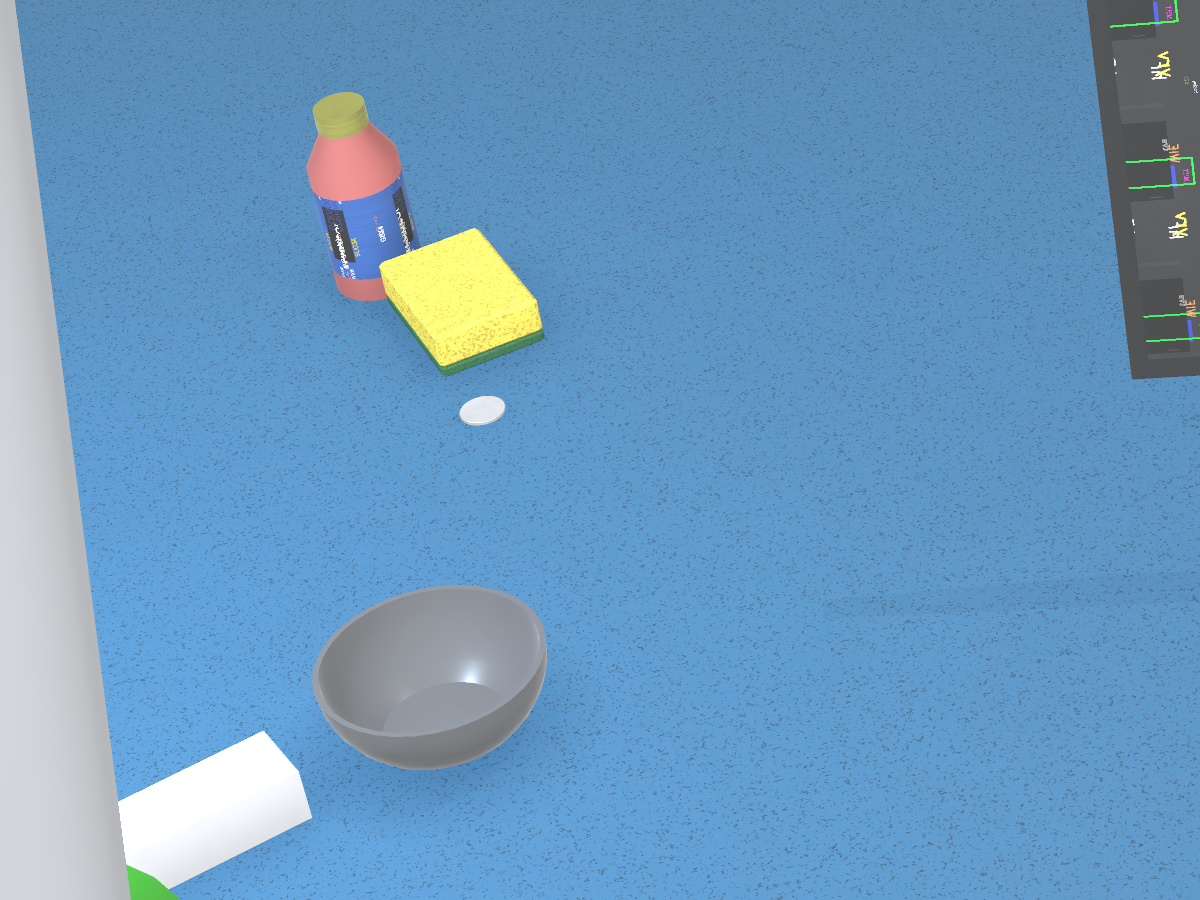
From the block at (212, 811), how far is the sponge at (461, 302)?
around 0.43m

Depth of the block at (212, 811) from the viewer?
around 1.79m

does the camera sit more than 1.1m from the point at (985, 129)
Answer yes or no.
yes

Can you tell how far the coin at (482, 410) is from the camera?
around 2.08m

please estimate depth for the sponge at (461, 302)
around 2.13m

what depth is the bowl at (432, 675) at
around 1.89m

